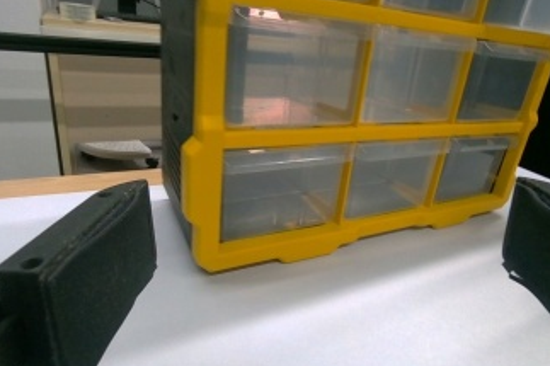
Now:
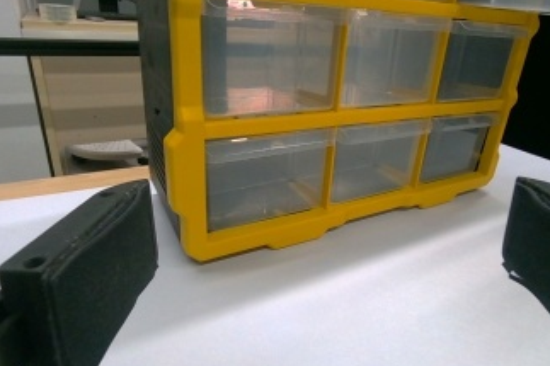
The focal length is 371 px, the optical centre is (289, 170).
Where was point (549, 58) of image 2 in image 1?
out of view
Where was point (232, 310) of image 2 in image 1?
[240, 325]
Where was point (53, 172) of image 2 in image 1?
[62, 170]
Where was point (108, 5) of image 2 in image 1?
[126, 7]
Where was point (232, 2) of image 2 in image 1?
[257, 12]
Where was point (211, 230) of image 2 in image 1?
[223, 241]
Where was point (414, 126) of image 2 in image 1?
[432, 145]
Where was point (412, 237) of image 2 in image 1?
[425, 258]
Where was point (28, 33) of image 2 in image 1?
[47, 30]
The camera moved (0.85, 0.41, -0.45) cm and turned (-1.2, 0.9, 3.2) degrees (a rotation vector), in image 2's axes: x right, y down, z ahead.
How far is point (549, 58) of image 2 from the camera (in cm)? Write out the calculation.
Match in image 1: out of view, so can't triangulate
Estimated depth ≈ 100.6 cm
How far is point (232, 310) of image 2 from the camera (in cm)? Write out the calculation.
Match in image 1: (240, 325)
Lens distortion: small
Without the rotation = (240, 325) rotated by (1.2, -0.9, -3.2) degrees = (243, 319)
Disparity in x = 243 - 232 = 11 px
Pixels from centre = 243 - 289 = -46 px
Depth = (focal length · move right - pixels from centre · move ahead) / disparity = (371 · 0.85 - (-46) · (-0.45)) / 11 = (315.35 - 20.7) / 11 = 294.65 / 11 = 26.8 cm
